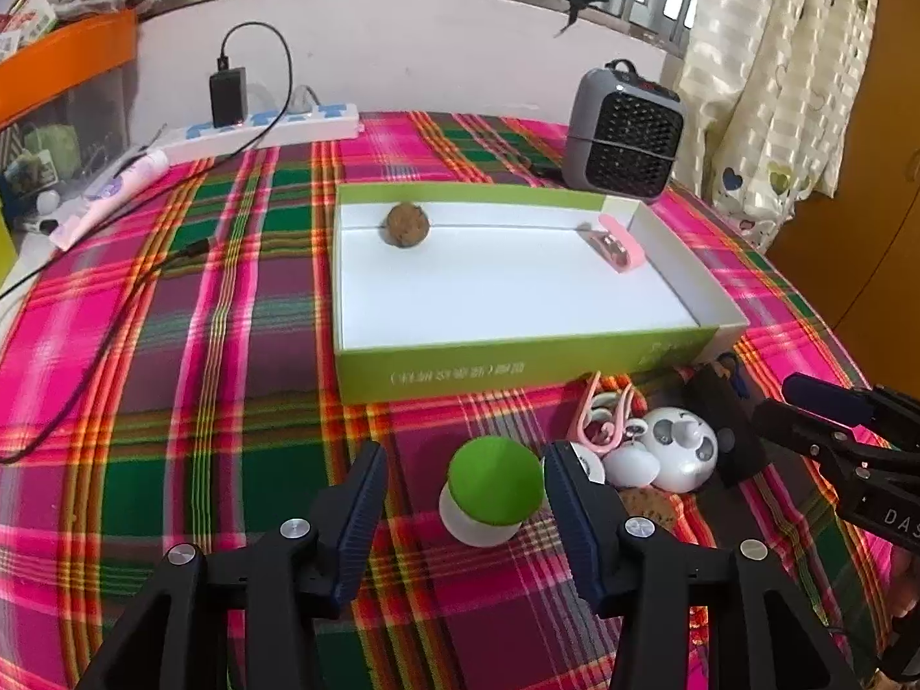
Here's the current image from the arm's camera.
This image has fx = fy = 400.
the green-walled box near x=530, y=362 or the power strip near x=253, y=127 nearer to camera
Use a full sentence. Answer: In the comparison between the green-walled box near x=530, y=362 and the power strip near x=253, y=127, the closer to the camera is the green-walled box.
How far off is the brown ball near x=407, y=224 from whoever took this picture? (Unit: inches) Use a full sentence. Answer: The estimated depth of the brown ball near x=407, y=224 from the camera is 9.3 inches.
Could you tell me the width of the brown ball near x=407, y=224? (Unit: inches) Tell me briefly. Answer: The brown ball near x=407, y=224 is roughly 1.2 inches across.
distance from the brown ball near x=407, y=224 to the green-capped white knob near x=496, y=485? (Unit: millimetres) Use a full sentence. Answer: The direct distance between the brown ball near x=407, y=224 and the green-capped white knob near x=496, y=485 works out to 172 millimetres.
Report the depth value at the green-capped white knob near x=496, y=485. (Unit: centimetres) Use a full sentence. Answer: The range from the camera to the green-capped white knob near x=496, y=485 is 12.5 centimetres.
